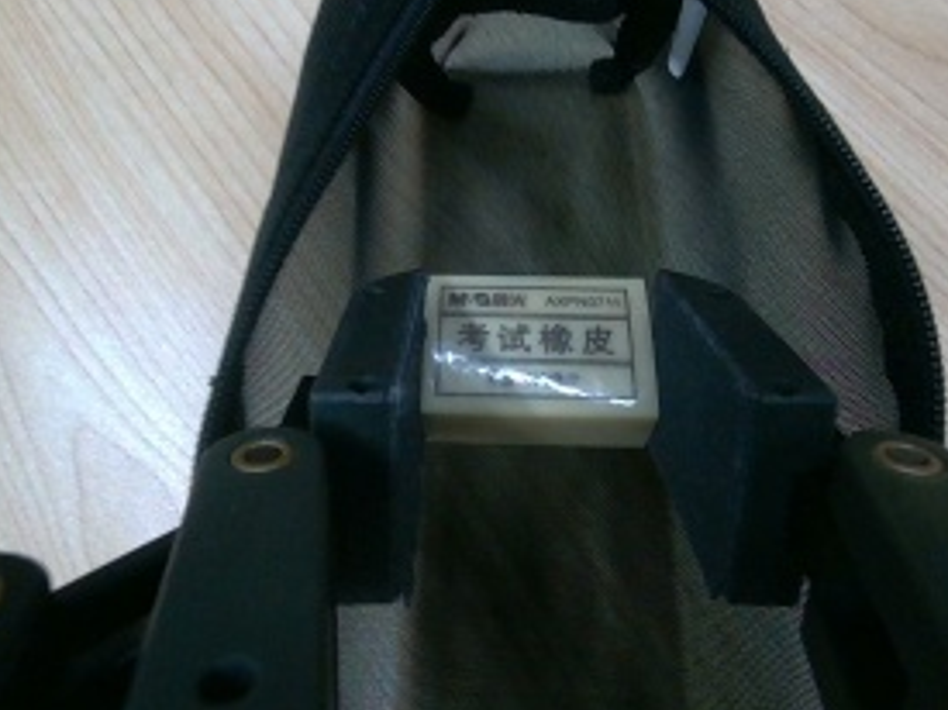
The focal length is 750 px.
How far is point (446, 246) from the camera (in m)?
0.177
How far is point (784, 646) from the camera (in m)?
0.146
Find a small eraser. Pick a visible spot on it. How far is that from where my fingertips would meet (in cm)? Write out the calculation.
Where the fingertips would meet: at (523, 346), depth ≈ 11.2 cm
Small eraser: at (539, 342), depth ≈ 9.4 cm
Forward = object depth - fingertip depth = 9.4 - 11.2 = -1.8 cm
Right of the fingertips ≈ 0.1 cm
Down from the fingertips ≈ -0.1 cm
Straight-line distance = √(forward² + right² + down²) = √((-1.8)² + 0.1² + (-0.1)²) = 1.8 cm
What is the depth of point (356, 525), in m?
0.074
